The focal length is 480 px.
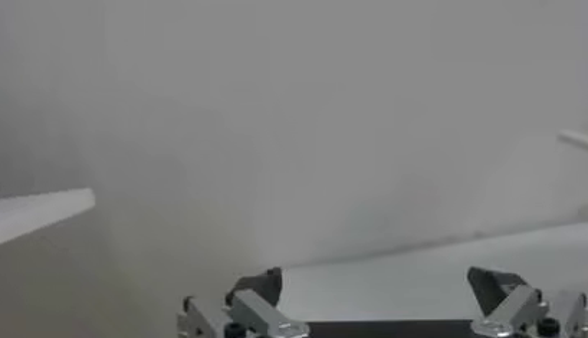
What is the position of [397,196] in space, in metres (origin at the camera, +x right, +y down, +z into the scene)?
(0.151, 0.040, 0.678)

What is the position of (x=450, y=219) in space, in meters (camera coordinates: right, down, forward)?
(0.227, 0.073, 0.667)

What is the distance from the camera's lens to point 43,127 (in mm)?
788

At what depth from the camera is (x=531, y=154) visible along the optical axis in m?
0.619

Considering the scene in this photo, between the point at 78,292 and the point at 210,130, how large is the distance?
38.5 centimetres

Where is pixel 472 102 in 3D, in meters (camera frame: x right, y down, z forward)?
(0.243, -0.090, 0.623)

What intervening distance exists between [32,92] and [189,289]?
1.284ft

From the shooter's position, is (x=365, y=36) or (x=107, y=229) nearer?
(x=365, y=36)

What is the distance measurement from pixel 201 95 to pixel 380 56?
0.265 m

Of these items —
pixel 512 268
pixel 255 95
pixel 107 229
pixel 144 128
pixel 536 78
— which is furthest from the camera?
pixel 107 229

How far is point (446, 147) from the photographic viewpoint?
0.645 meters

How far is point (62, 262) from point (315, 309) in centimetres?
48.6

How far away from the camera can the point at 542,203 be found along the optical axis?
62.9cm

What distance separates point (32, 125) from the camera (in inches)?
31.21

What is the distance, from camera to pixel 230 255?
766mm

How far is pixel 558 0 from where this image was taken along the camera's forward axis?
1.861 ft

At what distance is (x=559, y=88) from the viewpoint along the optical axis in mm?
591

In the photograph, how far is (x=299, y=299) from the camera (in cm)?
63.5

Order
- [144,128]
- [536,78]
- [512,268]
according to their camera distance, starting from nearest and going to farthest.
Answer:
[512,268], [536,78], [144,128]

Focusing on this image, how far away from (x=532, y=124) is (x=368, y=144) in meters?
0.226

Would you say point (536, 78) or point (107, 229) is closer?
point (536, 78)

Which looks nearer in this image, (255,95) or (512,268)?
(512,268)

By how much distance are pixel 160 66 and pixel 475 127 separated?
46.0cm
